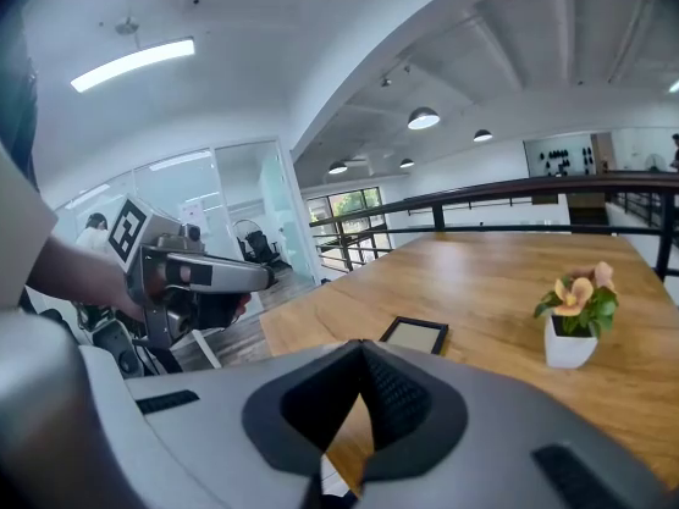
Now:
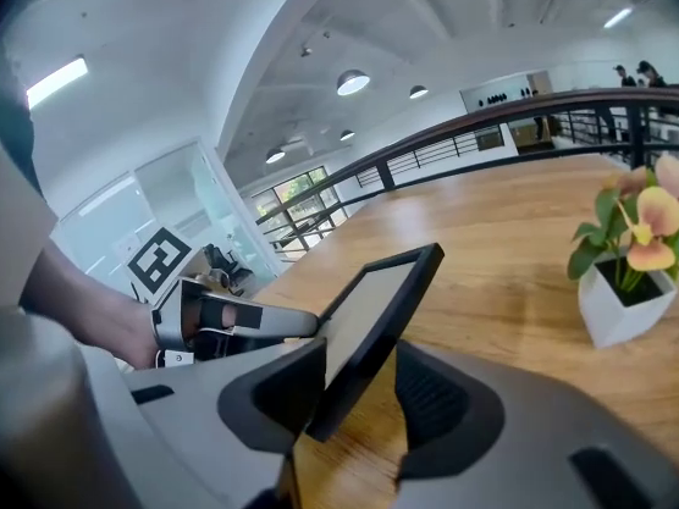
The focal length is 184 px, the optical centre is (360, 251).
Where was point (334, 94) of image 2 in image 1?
[403, 124]
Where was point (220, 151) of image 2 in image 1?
[293, 154]
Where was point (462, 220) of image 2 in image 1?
[490, 272]
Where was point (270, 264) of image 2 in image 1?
[311, 265]
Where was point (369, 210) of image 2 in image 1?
[417, 244]
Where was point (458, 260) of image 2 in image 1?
[478, 300]
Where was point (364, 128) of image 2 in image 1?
[424, 161]
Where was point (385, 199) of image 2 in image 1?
[433, 238]
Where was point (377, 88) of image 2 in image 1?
[445, 126]
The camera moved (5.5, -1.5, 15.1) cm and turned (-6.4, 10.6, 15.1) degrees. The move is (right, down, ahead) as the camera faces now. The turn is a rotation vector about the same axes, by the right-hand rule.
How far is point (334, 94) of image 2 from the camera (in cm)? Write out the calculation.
In image 1: (403, 124)
Lens distortion: too large to triangulate
Estimated depth ~ 376.4 cm
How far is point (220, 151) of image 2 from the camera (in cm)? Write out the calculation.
In image 1: (293, 154)
Lens distortion: too large to triangulate
Estimated depth ~ 199.7 cm
